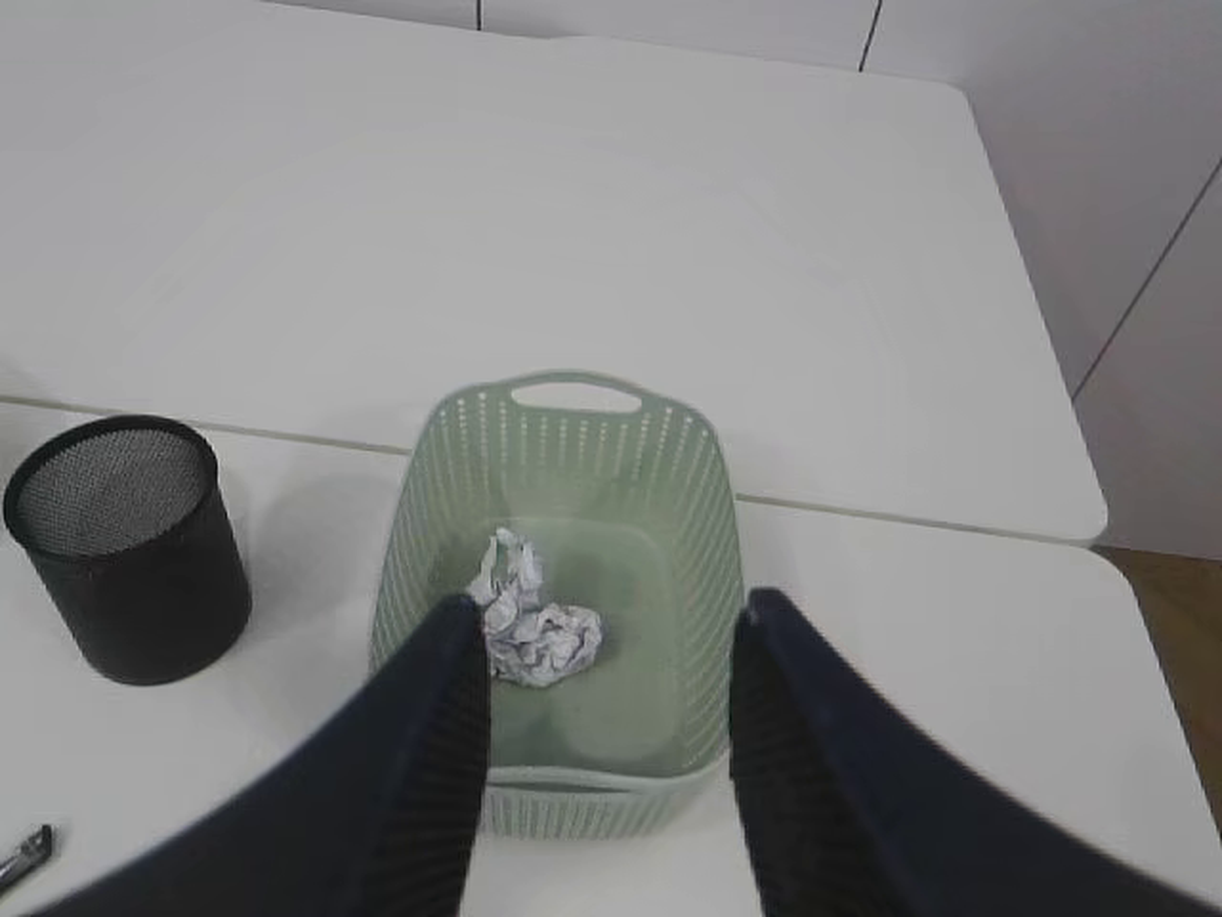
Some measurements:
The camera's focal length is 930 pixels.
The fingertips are 0.323 m off the work surface.
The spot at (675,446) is 0.065 m above the work surface.
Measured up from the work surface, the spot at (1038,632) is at 0.000 m.
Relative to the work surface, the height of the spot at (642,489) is 0.029 m.
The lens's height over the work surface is 0.427 m.
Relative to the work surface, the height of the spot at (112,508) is 0.049 m.
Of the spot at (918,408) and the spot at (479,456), the spot at (479,456) is higher.
